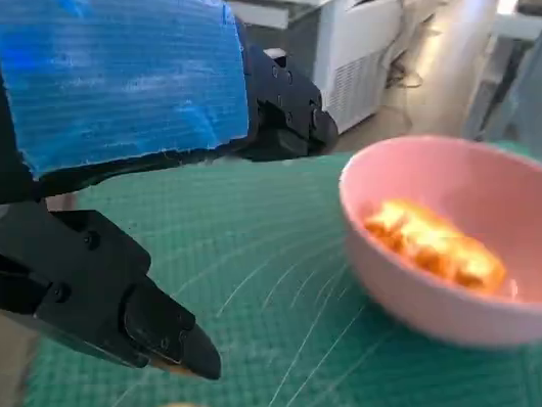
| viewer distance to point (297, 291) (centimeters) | 34.5 |
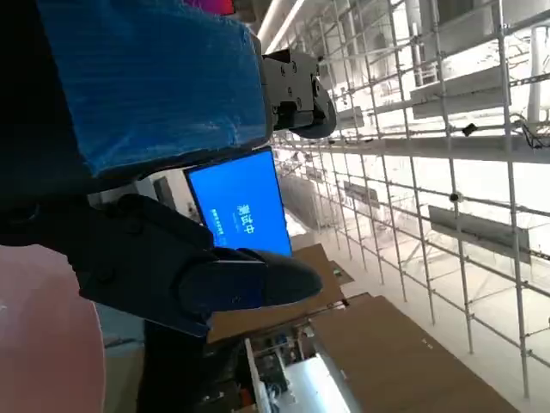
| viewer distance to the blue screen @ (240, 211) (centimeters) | 142.0 |
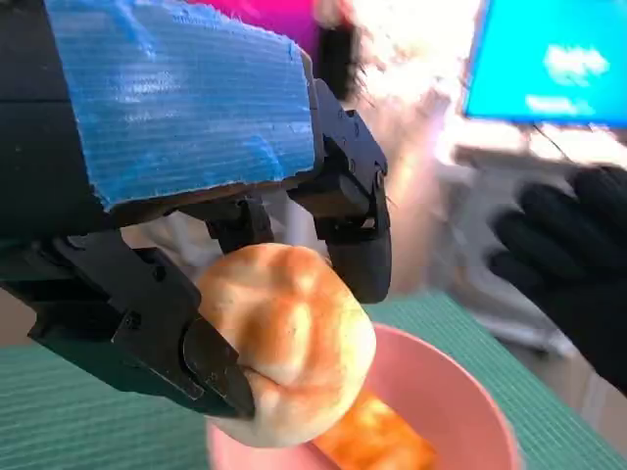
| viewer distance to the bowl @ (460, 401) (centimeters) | 29.4 |
